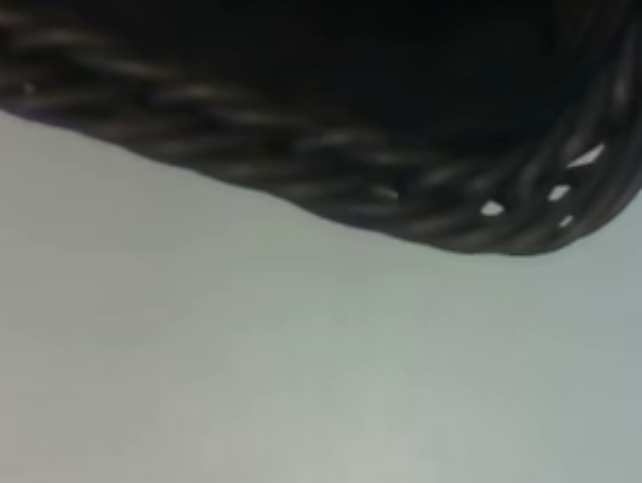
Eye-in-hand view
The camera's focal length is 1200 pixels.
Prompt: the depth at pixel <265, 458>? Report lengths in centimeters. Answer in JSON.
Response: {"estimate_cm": 27.0}

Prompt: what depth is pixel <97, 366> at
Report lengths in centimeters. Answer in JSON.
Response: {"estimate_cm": 27.6}

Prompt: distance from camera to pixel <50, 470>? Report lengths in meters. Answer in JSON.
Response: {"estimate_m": 0.279}

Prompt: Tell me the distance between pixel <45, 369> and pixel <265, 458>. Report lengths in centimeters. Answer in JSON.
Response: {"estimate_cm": 5.2}

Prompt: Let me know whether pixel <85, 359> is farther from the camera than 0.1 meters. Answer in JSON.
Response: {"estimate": true}

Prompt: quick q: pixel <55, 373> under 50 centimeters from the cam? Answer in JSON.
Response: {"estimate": true}

